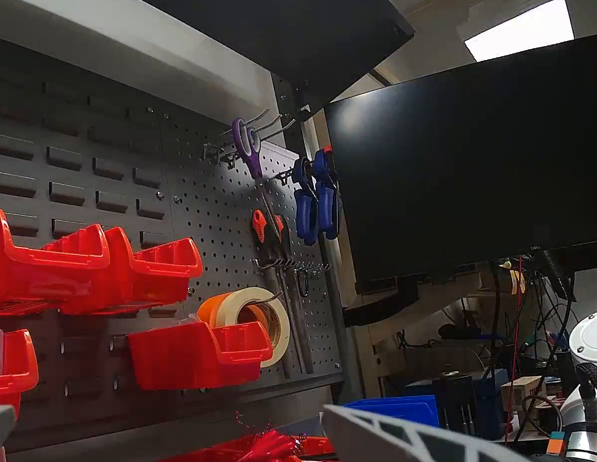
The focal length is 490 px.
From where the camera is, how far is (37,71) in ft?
1.97

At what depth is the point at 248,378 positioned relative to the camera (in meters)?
0.57

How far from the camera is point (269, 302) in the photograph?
717 millimetres

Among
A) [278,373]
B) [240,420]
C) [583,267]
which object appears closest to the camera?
[240,420]

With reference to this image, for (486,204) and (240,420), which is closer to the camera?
(240,420)

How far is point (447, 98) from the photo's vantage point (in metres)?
0.95

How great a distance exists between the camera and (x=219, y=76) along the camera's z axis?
46.24 inches

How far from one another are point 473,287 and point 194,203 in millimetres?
776

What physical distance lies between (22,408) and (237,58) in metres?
1.05

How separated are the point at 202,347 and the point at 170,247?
12.1cm

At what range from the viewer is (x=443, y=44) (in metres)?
2.20

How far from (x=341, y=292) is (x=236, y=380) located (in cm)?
59.3

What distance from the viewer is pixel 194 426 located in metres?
0.71

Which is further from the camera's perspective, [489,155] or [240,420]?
[489,155]

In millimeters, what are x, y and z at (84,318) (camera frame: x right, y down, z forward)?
(-257, 107, 555)

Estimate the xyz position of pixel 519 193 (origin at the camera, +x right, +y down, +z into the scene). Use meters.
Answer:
(0.376, -0.065, 0.892)

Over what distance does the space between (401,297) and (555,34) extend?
0.83 m

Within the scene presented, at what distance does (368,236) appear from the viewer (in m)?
0.91

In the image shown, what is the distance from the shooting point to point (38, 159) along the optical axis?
0.56m

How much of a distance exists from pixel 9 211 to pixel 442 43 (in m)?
2.08

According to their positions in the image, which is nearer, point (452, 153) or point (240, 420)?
point (240, 420)

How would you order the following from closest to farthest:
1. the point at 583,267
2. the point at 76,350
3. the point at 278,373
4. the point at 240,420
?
the point at 76,350 < the point at 240,420 < the point at 278,373 < the point at 583,267

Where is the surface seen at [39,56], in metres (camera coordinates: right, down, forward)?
(-0.343, -0.251, 0.612)
